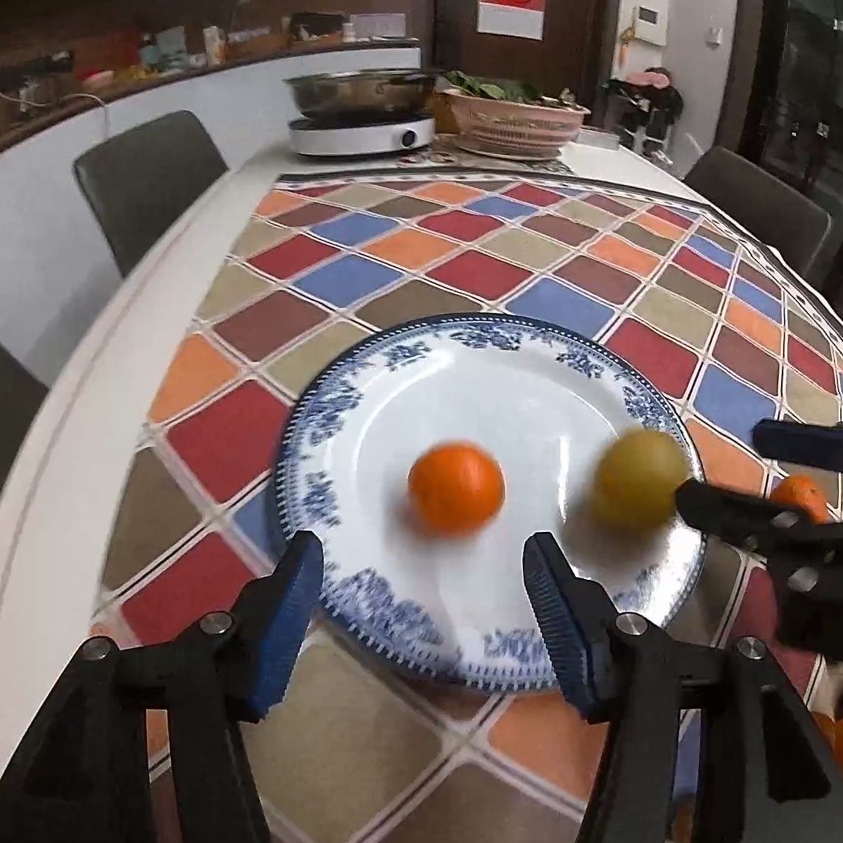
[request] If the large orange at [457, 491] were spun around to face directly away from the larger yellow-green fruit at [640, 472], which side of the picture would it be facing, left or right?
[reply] left
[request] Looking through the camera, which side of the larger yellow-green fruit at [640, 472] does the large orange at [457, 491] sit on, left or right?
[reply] left
